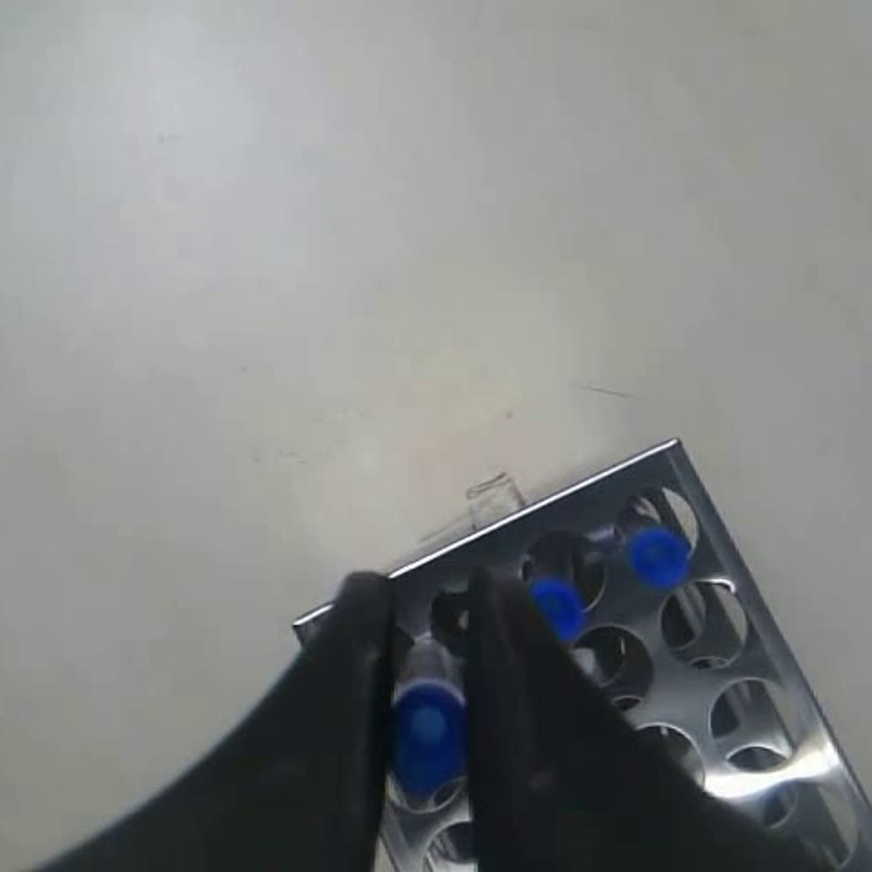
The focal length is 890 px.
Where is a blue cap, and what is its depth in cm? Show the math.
Location: (654, 549)
Opposite edges: (627, 556), (689, 556)
Apparent size = 689 - 627 = 62 px
Physical size ≈ 1.3 cm
Depth = focal length · physical size / apparent size = 890 · 1.3 / 62 = 18.7 cm
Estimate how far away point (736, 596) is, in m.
0.22
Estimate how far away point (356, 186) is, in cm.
33.3
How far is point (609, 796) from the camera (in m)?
0.07
